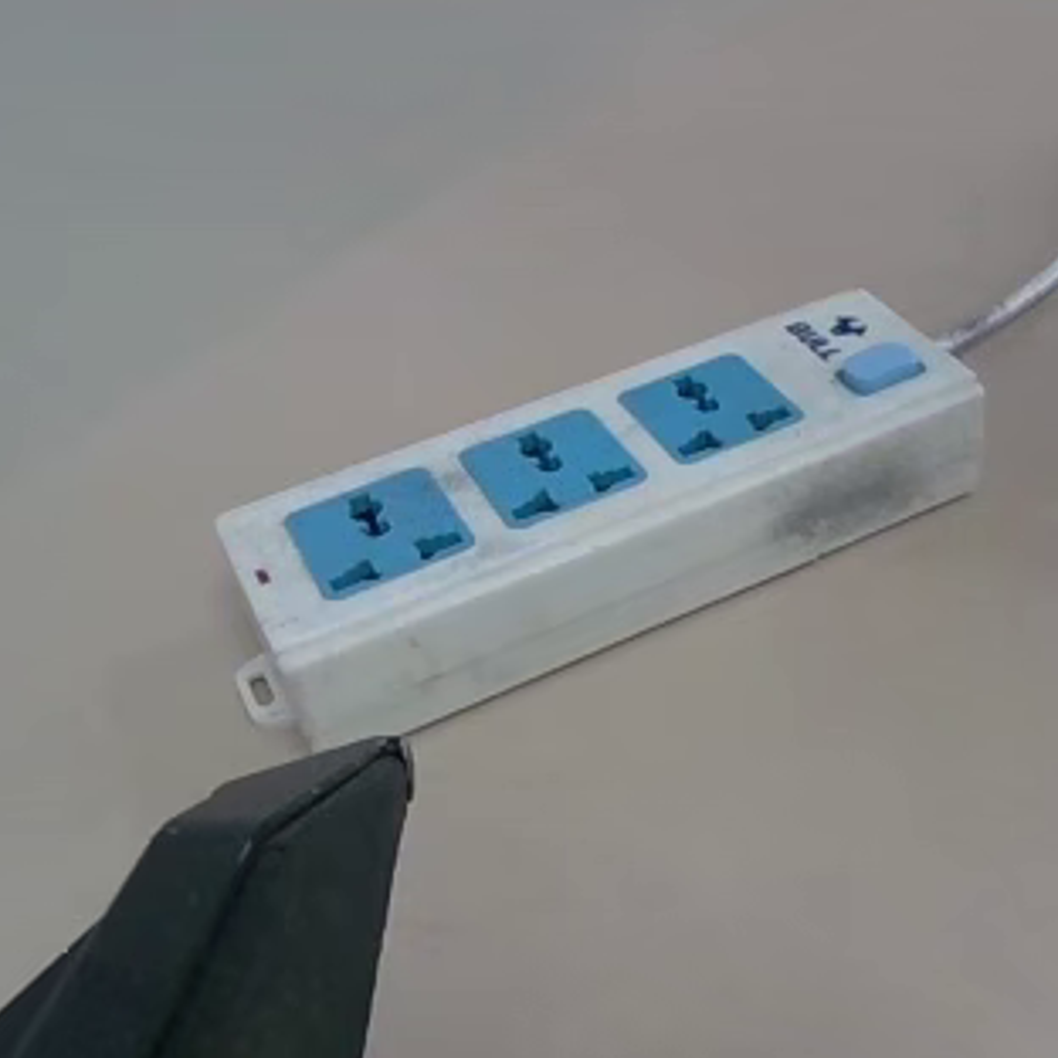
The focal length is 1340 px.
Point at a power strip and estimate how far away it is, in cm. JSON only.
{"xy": [428, 578], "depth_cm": 27.8}
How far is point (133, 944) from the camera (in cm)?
6.8
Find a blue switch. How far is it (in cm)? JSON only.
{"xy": [879, 367], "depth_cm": 31.6}
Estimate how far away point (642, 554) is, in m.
0.29
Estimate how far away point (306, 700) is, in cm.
27.3
